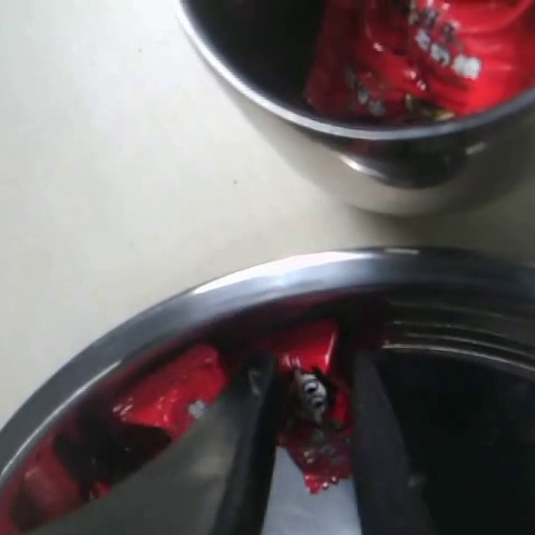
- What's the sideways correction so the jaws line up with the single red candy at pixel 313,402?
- left: 1 mm
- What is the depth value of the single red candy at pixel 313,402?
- 111 mm
